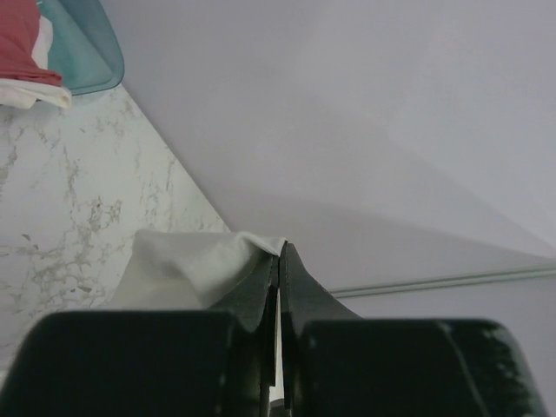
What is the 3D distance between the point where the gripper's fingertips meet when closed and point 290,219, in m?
0.827

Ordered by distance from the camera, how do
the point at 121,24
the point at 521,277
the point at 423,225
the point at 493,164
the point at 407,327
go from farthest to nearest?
the point at 521,277 → the point at 423,225 → the point at 493,164 → the point at 121,24 → the point at 407,327

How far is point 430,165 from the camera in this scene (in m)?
0.773

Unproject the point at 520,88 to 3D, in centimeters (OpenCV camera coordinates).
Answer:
(43.8, -22.4, 62.0)

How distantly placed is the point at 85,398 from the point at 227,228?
100.6cm

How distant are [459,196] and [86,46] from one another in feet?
2.849

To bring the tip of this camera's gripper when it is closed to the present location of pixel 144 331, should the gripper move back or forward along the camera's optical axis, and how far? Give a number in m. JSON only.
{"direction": "back", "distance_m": 0.116}

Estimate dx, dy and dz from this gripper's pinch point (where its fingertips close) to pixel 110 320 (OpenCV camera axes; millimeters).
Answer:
(-16, -7, -115)

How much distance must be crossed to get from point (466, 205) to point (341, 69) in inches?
18.23

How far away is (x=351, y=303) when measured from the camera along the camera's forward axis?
1.146 meters

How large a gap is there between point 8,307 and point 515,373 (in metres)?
0.613

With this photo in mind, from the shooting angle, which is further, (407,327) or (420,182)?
(420,182)

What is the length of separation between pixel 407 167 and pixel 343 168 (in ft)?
0.477

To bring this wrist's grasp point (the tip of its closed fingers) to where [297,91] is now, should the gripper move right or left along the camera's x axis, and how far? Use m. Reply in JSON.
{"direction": "right", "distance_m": 0.032}

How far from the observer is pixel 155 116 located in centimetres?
80.2

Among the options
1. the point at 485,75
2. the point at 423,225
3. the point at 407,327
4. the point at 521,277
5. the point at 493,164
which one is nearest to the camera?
the point at 407,327

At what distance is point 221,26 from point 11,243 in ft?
1.659

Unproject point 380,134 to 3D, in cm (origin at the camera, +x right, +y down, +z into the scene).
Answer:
(21.3, -16.5, 73.9)

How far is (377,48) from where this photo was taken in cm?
61.7

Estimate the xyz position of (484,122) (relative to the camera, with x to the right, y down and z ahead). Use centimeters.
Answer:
(40.4, -17.5, 67.8)

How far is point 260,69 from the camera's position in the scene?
2.240 ft

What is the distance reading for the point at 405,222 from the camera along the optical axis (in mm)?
911

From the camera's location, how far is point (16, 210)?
1.666 feet

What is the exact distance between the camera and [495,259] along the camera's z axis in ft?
3.093

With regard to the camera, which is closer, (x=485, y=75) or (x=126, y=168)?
(x=485, y=75)

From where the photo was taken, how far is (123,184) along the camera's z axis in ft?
2.300

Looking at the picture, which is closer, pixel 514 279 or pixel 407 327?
pixel 407 327
